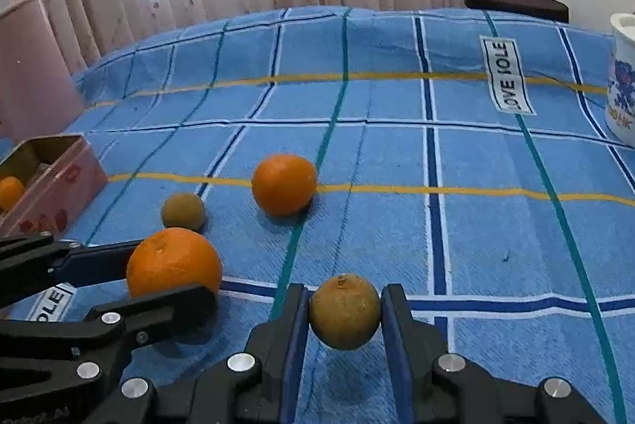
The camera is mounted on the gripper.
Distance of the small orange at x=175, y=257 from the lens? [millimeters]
Close to 140 mm.
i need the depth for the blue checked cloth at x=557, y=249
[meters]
Approximately 0.159 m.
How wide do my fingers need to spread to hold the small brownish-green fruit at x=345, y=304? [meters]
About 0.025 m across.
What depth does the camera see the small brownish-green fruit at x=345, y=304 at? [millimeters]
111 mm or so.
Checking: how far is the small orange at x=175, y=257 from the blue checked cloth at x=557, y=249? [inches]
My estimate is 7.3 in.
